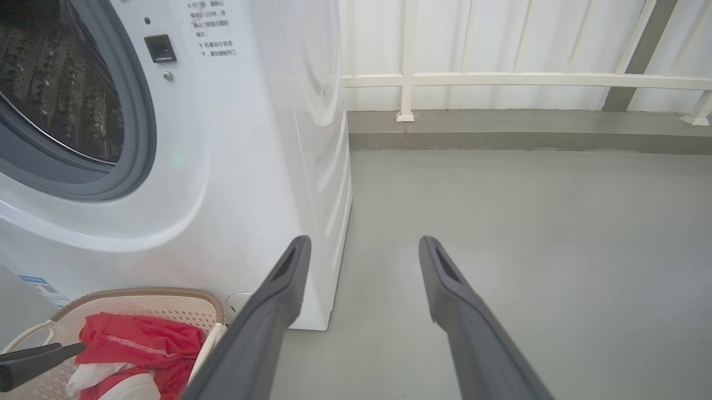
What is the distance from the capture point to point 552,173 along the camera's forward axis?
860mm

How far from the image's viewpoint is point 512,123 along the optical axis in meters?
1.016

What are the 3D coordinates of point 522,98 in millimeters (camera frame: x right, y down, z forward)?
(685, -500, 1091)

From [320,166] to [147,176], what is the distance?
0.215 m

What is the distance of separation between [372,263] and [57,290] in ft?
1.941

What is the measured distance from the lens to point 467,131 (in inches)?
38.75

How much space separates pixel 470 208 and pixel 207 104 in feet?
2.238

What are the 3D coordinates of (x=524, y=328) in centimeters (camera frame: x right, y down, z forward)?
(30.9, 19.2, 48.6)

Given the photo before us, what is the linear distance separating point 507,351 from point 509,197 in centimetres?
83.3

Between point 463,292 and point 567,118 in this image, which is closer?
point 463,292

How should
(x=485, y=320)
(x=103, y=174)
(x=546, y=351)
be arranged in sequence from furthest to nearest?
(x=546, y=351), (x=103, y=174), (x=485, y=320)

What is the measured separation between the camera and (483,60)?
98.3cm

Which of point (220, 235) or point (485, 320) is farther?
point (220, 235)

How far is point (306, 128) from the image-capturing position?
1.084 ft

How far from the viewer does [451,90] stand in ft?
3.563

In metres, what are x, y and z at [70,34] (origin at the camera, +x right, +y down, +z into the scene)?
(-0.563, -0.376, 0.514)

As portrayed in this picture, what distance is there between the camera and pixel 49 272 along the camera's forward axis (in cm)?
43.7

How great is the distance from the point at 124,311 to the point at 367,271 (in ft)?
1.423

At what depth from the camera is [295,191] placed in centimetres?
30.0

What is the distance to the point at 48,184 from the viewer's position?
0.345 m

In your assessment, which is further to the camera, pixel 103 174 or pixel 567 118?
pixel 567 118

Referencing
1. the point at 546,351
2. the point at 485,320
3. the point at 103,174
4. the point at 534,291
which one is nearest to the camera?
the point at 485,320

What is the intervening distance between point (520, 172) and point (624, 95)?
70.0 centimetres
